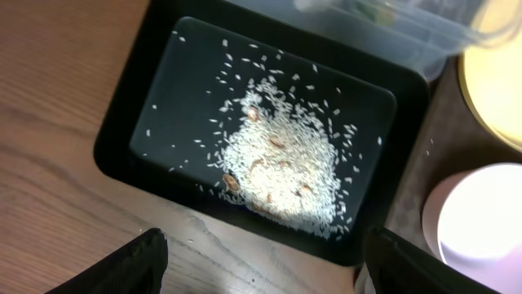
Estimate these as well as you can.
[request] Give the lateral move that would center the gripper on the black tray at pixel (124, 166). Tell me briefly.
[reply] About 14.1 centimetres left.
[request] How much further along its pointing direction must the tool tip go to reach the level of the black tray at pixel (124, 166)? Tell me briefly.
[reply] 16.2 centimetres along the approach axis.
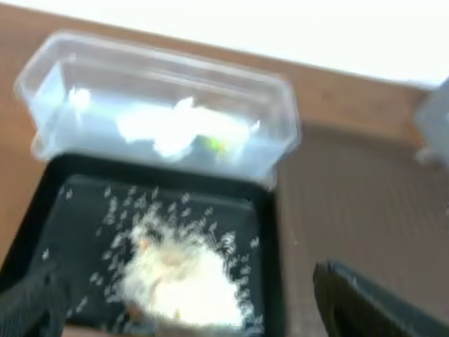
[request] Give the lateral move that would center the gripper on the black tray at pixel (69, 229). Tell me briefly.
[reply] About 13.5 centimetres left.
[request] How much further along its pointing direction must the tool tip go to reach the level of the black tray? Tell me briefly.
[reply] 22.1 centimetres along the approach axis.
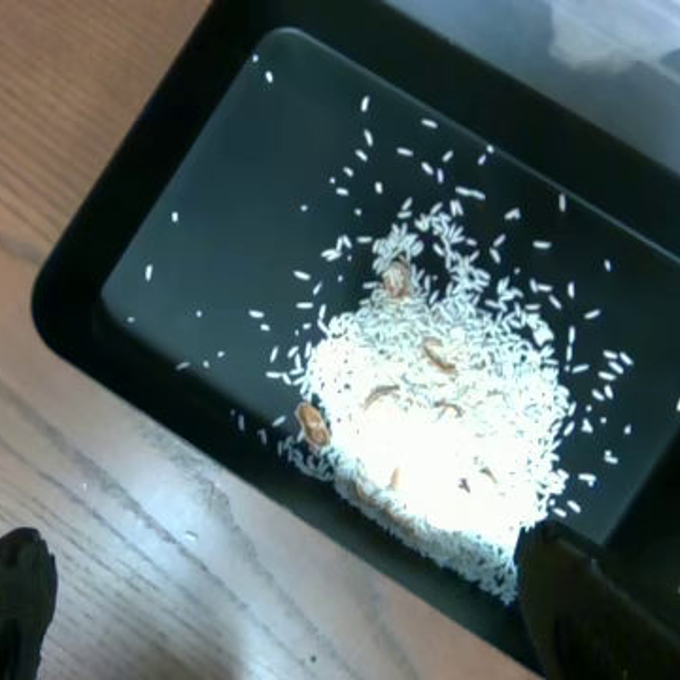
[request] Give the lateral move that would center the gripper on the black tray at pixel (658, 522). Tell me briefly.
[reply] About 15.8 centimetres right.
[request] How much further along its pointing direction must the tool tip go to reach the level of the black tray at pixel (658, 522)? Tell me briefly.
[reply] 12.3 centimetres along the approach axis.
